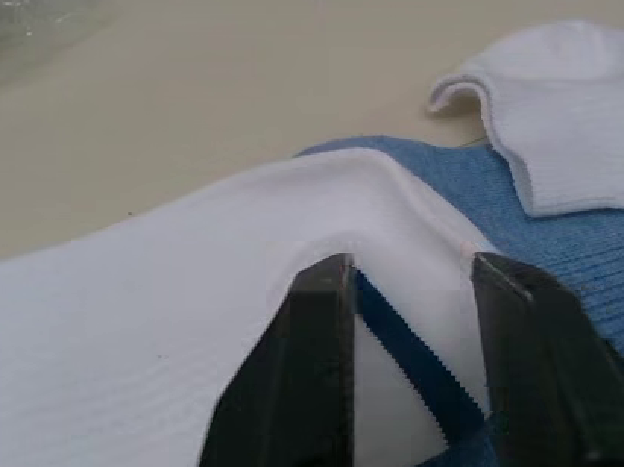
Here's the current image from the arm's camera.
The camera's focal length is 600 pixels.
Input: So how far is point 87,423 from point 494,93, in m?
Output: Straight line: 0.119 m.
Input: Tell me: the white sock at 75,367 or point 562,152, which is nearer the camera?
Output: The white sock at 75,367 is closest.
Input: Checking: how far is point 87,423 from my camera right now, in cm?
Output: It's roughly 11.1 cm from the lens.
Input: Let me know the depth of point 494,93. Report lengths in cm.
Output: It's about 15.3 cm away.
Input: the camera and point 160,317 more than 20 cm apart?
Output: No
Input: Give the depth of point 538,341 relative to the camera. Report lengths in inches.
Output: Its depth is about 2.7 in.
